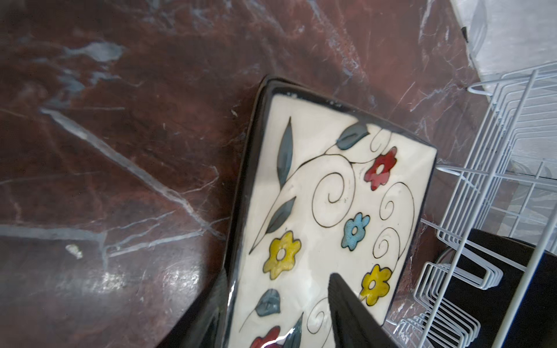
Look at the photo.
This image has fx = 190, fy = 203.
Please tell me whether pixel (189, 45) or pixel (311, 168) is farther from the camera.
(A) pixel (189, 45) (B) pixel (311, 168)
-> B
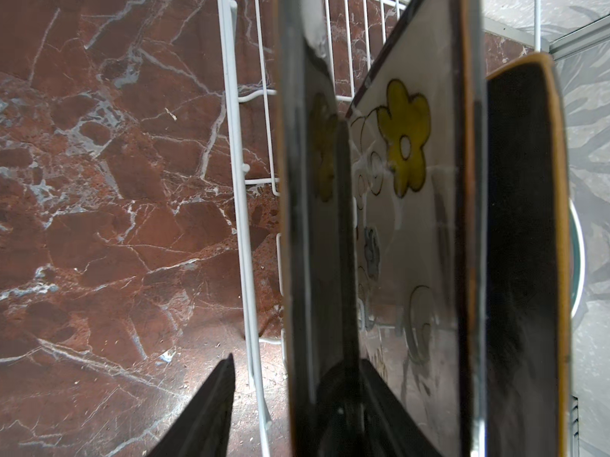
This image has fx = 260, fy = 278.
Please tell me whether pixel (267, 371) or pixel (14, 267) is farther from the camera.
(A) pixel (14, 267) (B) pixel (267, 371)
-> B
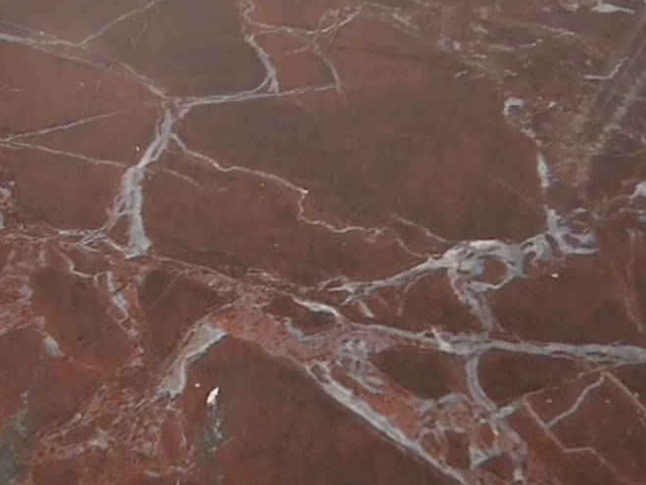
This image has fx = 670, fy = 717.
Please tell me whether pixel (443, 181) or pixel (237, 209) is farther from the camera.
(A) pixel (443, 181) (B) pixel (237, 209)
-> A
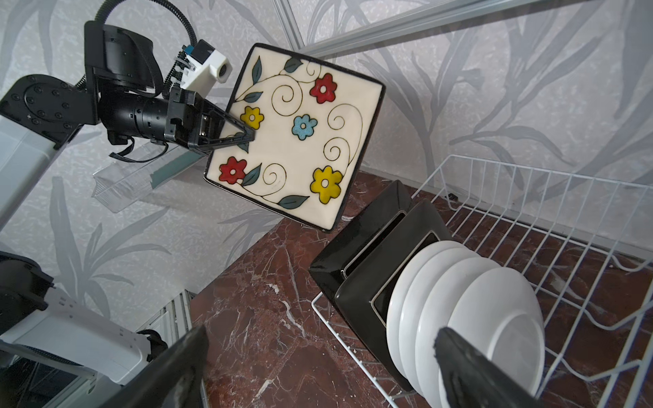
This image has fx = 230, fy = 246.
Please tell me whether pixel (78, 72) or pixel (389, 201) is farther from the camera.
(A) pixel (389, 201) (B) pixel (78, 72)
-> B
